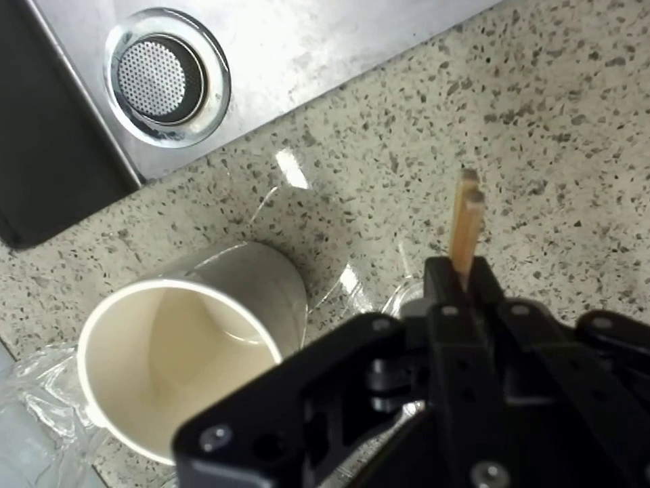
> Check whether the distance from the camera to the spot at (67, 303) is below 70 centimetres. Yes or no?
Yes
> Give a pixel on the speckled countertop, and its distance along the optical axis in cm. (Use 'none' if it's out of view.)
(644, 197), 24.1 centimetres
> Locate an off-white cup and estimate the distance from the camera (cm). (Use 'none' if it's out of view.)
(191, 352), 27.6 centimetres
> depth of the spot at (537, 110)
About 23.9 centimetres
